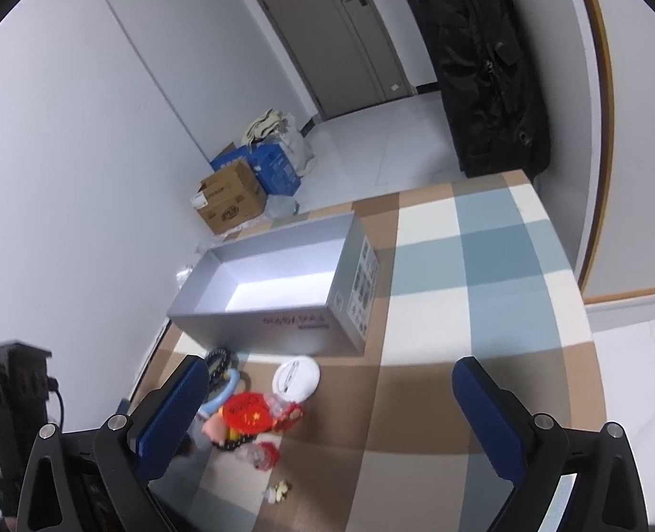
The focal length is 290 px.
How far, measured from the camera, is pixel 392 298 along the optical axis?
23.5 centimetres

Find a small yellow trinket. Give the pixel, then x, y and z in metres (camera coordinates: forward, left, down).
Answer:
(279,490), at (0.146, 0.031, 0.143)

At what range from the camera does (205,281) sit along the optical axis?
0.995 feet

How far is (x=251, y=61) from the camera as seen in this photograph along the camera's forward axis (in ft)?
5.61

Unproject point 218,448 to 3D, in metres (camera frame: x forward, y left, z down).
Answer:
(0.187, 0.086, 0.143)

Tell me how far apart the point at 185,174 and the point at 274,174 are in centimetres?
43.6

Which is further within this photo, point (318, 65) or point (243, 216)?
point (318, 65)

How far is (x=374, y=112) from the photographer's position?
6.882 ft

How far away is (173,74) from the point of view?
43.64 inches

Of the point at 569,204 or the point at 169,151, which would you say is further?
the point at 169,151

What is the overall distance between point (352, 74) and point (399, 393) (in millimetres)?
2555

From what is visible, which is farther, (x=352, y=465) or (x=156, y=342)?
(x=156, y=342)

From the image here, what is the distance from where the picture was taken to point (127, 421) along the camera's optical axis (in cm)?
6.0

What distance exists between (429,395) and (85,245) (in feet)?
3.61

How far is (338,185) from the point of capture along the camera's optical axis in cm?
139.0

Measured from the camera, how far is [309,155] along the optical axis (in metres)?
1.72

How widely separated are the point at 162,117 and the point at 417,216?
1.33 metres

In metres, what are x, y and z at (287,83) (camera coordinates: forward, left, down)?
(2.135, 0.346, -1.554)
